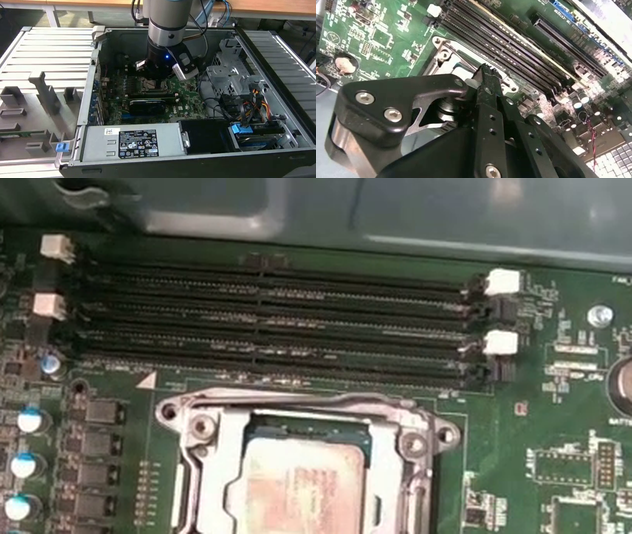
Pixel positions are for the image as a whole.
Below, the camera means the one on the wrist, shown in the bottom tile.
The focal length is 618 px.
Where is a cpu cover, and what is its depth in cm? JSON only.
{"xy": [403, 496], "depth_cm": 20.0}
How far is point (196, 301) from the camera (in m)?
0.212
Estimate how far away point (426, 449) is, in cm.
20.2
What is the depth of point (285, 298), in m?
0.212
